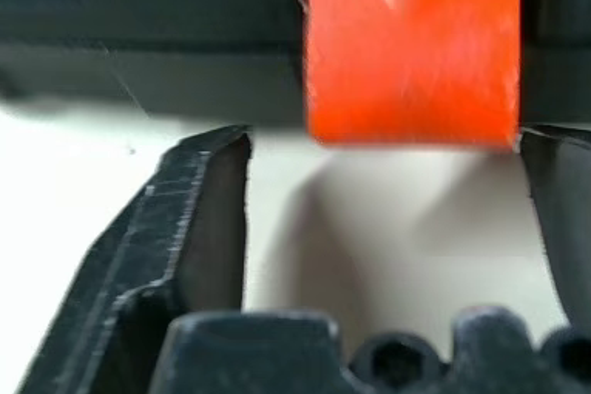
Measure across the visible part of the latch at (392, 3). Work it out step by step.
Actual span ≈ 2.7 cm
Endpoints: (307, 3), (520, 3)
Span in the image = 520 - 307 = 213 px
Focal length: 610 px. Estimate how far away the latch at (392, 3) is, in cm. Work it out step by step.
Depth = focal length × actual span / span in the image = 610 × 2.7 / 213 = 7.7 cm
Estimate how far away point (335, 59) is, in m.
0.08
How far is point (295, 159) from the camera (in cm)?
12.3
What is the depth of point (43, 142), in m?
0.13
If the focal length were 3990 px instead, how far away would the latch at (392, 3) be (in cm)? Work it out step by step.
Depth = focal length × actual span / span in the image = 3990 × 2.7 / 213 = 50.6 cm
